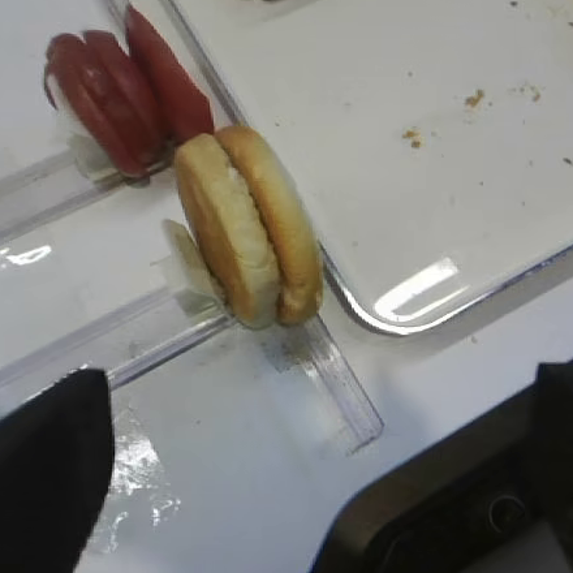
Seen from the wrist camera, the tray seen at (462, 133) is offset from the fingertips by 3 in right.
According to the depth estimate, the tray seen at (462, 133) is 14 in from the camera.
